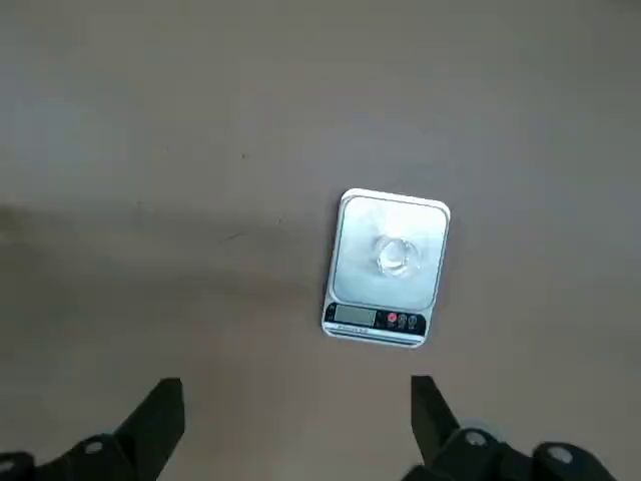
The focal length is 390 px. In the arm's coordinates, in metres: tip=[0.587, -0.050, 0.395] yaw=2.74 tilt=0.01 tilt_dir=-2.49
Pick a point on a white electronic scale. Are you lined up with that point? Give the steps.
White electronic scale: pixel (390, 265)
Where the gripper would land: (314, 253)
Offset right in the picture ≈ 0.097 m
Offset up in the picture ≈ -0.012 m
Picture right, in the arm's axes = (cos(yaw), sin(yaw)) = (cos(2.74), sin(2.74)) = (-0.920, 0.391)
Picture up, in the arm's axes = (-sin(yaw), cos(yaw)) = (-0.391, -0.920)
Move = offset right × picture right + offset up × picture up = 0.097 × (-0.920, 0.391) + (-0.012) × (-0.391, -0.920) = (-0.085, 0.049) m
Target = tip + move = (0.587, -0.050) + (-0.085, 0.049) = (0.502, -0.001) m
Distance to move = √((-0.085)² + 0.049²) = 0.098 m
Lined up (within 0.02 m)? 0.098 ≥ 0.02, so no
